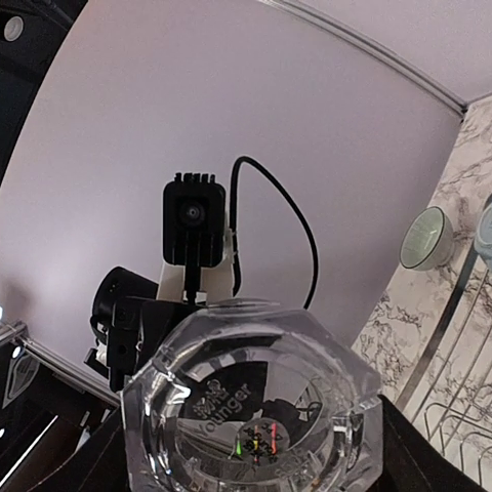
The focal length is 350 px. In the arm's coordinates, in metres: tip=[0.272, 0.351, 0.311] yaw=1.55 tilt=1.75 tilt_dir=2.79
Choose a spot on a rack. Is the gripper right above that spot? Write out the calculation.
Rack: pixel (459, 405)
Going straight down, the gripper lands: right of the image
Error right in the image ≈ -0.015 m
Error up in the image ≈ 0.230 m
Image right, in the arm's axes = (cos(yaw), sin(yaw)) = (cos(1.55), sin(1.55)) = (0.021, 1.000)
Image up, in the arm's axes = (-sin(yaw), cos(yaw)) = (-1.000, 0.021)
Move = error right × image right + error up × image up = -0.015 × (0.021, 1.000) + 0.230 × (-1.000, 0.021) = (-0.230, -0.010) m
New position = tip + move = (0.272, 0.351) + (-0.230, -0.010) = (0.042, 0.341) m
Distance to move = √((-0.230)² + (-0.010)²) = 0.230 m
Lined up (within 0.02 m)? 0.230 ≥ 0.02, so no
